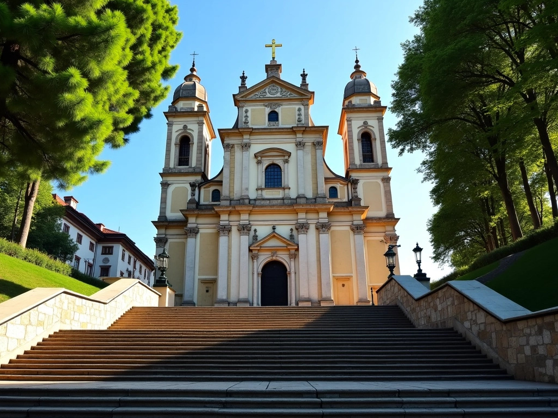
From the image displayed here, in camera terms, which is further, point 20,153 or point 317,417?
point 20,153

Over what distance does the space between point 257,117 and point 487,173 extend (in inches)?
633

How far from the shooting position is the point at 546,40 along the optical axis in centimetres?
1204

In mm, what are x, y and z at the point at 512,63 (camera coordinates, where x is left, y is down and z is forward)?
(-10604, -6617, 18560)

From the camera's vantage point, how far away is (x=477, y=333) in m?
9.32

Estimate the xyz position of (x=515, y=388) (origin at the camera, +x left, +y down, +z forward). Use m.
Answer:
(-3.64, 2.77, 6.26)

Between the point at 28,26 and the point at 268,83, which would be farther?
the point at 268,83

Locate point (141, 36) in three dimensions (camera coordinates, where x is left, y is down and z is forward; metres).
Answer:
(5.09, -6.40, 14.94)

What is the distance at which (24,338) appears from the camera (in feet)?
30.2

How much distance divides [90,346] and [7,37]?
7861 mm

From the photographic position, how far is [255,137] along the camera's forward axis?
96.9 ft

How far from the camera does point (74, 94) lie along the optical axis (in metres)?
10.6

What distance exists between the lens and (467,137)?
70.2 feet

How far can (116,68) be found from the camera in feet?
39.6

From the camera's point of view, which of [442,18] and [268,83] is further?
[268,83]

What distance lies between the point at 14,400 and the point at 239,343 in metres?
4.92

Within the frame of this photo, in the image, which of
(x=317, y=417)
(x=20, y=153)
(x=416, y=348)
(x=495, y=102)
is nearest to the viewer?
(x=317, y=417)

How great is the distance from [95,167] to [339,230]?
17301 mm

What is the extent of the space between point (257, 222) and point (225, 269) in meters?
3.78

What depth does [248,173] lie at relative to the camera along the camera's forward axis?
94.0 ft

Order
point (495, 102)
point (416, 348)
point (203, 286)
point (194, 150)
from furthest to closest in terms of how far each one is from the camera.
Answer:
point (194, 150), point (203, 286), point (495, 102), point (416, 348)

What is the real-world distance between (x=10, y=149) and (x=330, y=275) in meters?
18.5

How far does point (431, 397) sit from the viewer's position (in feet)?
20.4
